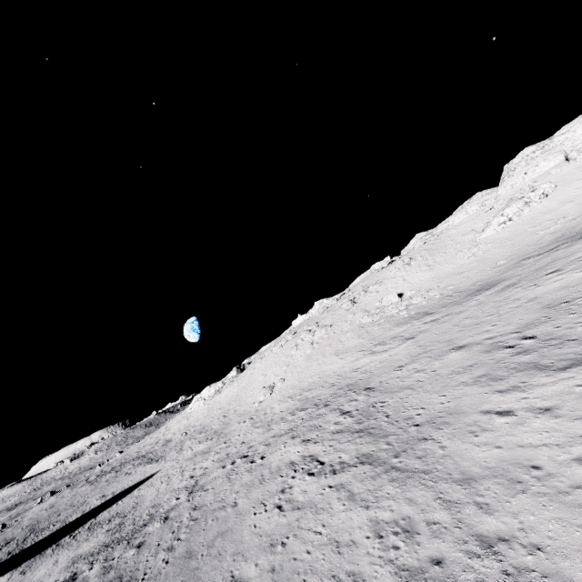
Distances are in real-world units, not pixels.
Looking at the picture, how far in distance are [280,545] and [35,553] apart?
2981 cm

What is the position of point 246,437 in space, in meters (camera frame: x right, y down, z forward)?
(-4.14, 13.78, 27.31)

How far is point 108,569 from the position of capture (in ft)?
52.1

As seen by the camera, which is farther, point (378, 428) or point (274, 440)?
point (274, 440)

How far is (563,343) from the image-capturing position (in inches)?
522

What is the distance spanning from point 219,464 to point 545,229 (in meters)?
44.1

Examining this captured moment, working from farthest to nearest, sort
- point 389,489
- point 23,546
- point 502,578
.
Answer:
point 23,546 > point 389,489 > point 502,578

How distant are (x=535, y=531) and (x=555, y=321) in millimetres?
12174

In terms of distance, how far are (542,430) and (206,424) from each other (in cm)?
4022

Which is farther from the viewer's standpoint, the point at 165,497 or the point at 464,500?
the point at 165,497

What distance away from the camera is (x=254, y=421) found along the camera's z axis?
104 feet

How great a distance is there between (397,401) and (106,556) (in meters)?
20.2

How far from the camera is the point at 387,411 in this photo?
634 inches

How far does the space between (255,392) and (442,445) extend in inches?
1314

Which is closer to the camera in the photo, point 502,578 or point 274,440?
point 502,578

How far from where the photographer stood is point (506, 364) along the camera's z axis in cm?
1414

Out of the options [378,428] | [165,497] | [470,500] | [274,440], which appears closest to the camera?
[470,500]

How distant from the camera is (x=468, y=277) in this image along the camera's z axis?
35.8 meters

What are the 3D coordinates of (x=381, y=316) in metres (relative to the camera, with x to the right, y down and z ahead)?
(12.11, 3.47, 38.94)

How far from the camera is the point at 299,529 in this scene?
11.1 m

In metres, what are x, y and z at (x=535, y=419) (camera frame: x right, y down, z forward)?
(8.58, 4.52, 10.23)

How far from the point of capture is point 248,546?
1155 cm

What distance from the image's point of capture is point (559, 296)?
17.3 meters
